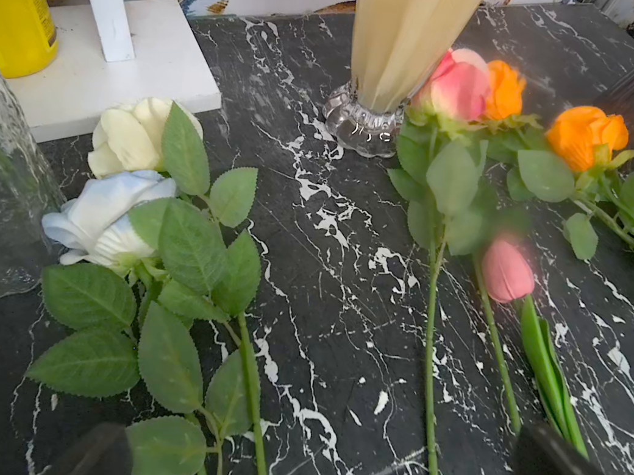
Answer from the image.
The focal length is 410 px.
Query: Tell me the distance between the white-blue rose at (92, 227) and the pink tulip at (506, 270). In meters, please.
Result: Close to 0.286 meters.
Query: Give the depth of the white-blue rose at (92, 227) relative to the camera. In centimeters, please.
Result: Its depth is about 24.5 centimeters.
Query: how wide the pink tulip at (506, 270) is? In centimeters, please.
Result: Around 3.4 centimeters, I'd say.
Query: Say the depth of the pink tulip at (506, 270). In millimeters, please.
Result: About 309 millimeters.
